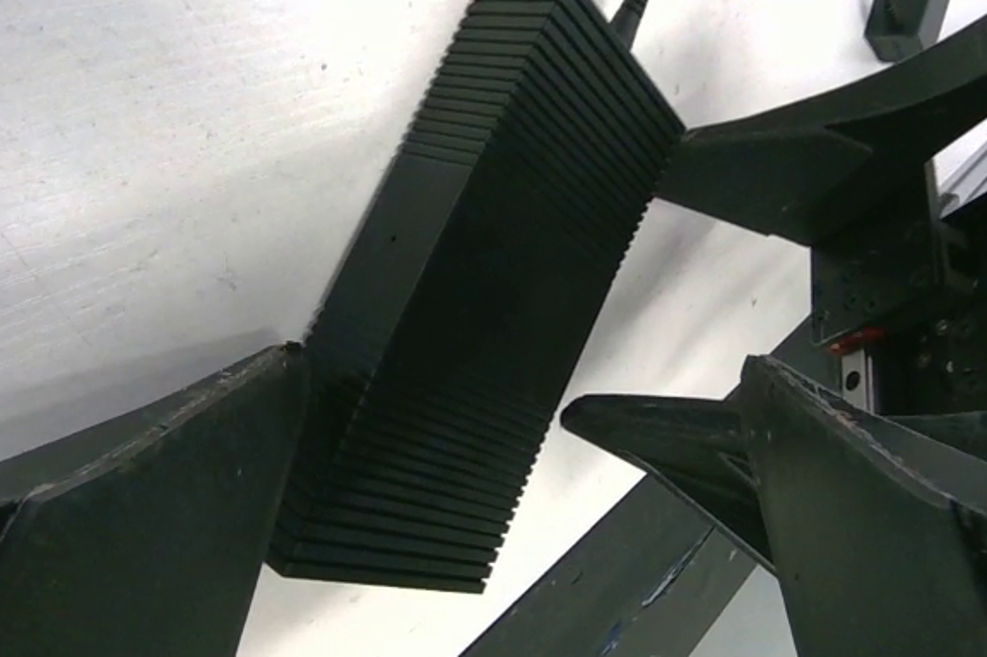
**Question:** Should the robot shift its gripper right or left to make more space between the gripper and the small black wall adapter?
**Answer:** left

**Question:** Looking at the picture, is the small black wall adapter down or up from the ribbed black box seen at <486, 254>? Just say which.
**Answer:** up

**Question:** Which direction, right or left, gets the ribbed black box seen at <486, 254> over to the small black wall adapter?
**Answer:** right

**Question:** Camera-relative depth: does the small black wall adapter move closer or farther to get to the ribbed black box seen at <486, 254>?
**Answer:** closer

